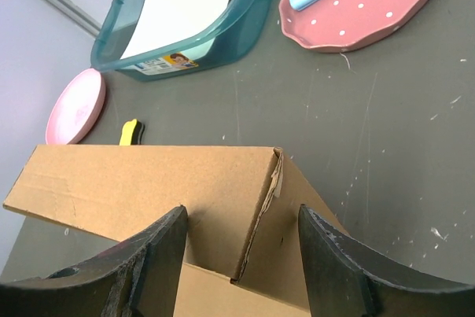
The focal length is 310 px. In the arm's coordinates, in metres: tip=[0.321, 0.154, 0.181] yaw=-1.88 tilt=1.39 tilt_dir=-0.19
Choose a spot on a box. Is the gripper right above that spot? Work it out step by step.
Box: pixel (241, 194)
Going straight down, the gripper lands at: (243, 213)
Offset right in the image ≈ 0.007 m
Offset up in the image ≈ 0.004 m
Image right, in the arm's axes = (cos(yaw), sin(yaw)) = (cos(-1.88), sin(-1.88)) = (-0.304, -0.953)
Image up, in the arm's axes = (-sin(yaw), cos(yaw)) = (0.953, -0.304)
Move = offset right × image right + offset up × image up = 0.007 × (-0.304, -0.953) + 0.004 × (0.953, -0.304) = (0.002, -0.008) m
Goal = tip + move = (0.321, 0.154) + (0.002, -0.008) = (0.323, 0.146) m
Length of the move = √(0.002² + (-0.008)²) = 0.008 m
Lined up (within 0.02 m)? 0.008 < 0.02, so yes
